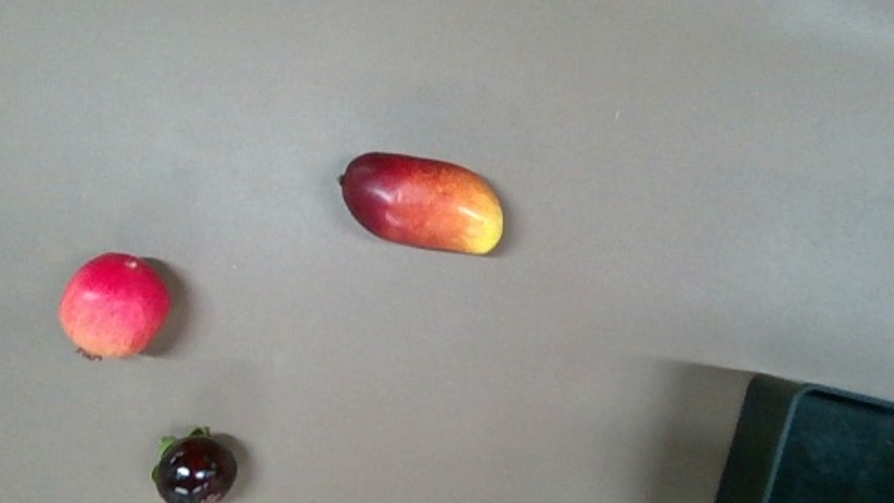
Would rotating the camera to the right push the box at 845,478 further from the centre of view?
No.

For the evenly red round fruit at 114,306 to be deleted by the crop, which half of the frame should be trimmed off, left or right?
Left.

